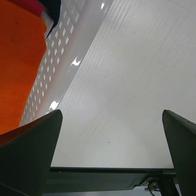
(1) distance from fingertips to the bright orange t-shirt seen at (2, 72), in m? No need to be exact.
Solution: about 0.10 meters
